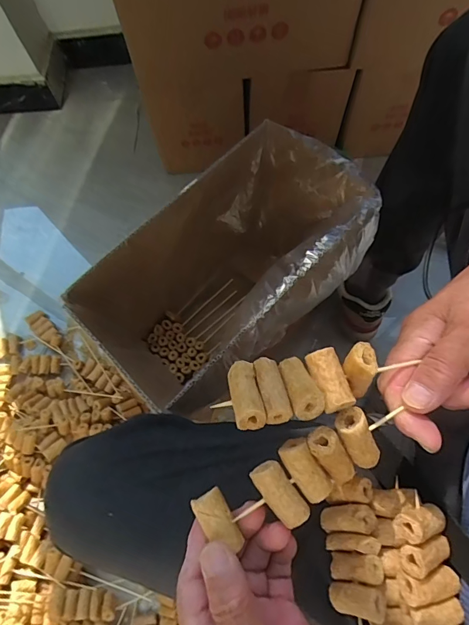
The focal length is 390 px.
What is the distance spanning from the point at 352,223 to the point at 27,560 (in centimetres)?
70.5

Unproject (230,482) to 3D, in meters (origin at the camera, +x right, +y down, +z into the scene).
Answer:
(-0.003, 0.154, 0.353)

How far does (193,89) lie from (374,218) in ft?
1.462

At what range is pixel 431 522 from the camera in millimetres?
263

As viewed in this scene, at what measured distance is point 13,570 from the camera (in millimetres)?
620

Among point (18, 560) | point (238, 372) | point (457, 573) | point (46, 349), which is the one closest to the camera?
point (238, 372)

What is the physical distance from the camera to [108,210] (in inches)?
35.21

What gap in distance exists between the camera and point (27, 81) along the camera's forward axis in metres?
0.908

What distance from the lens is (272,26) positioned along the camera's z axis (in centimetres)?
60.5

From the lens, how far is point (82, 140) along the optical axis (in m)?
0.987

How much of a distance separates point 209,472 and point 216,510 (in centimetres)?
12.3

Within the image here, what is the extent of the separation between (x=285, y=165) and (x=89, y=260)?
1.633 feet

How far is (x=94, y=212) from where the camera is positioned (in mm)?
890

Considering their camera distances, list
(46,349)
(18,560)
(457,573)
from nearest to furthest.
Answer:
1. (457,573)
2. (18,560)
3. (46,349)

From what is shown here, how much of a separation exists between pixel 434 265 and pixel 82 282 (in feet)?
2.269

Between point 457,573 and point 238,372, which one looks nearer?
point 238,372

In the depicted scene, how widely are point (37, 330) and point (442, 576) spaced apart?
755mm

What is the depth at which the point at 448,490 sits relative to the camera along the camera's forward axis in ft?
0.922

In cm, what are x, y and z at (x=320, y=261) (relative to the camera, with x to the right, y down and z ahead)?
(10.5, -6.2, 47.5)

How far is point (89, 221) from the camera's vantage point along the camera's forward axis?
34.74 inches

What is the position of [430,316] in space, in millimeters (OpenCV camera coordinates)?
(125, 2, 250)

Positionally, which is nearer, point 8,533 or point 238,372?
point 238,372

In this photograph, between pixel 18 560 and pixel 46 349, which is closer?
pixel 18 560
